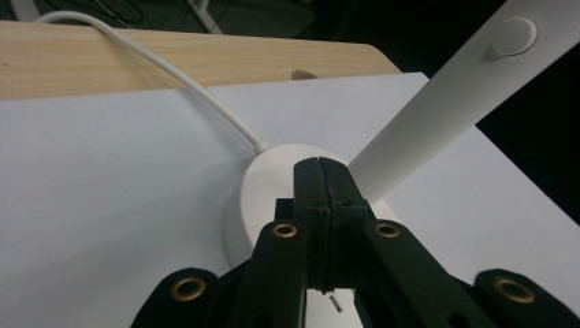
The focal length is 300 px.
- lens-to-surface at 149,145 distance: 6.8 inches
- distance camera to the surface at 405,245: 2.5 inches
- 3D distance between the surface at 101,67 and the surface at 149,145: 3.7 inches
- viewer distance to the surface at 101,67: 8.6 inches
- the surface at 363,97 depth from viewpoint: 13.1 inches
